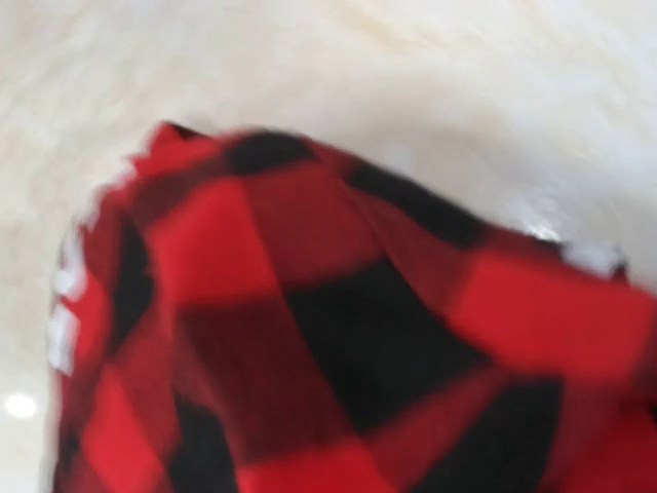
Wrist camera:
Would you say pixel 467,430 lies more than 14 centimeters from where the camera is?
Nope.
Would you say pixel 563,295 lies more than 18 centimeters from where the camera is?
Nope.
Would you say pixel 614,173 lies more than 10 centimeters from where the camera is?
Yep.
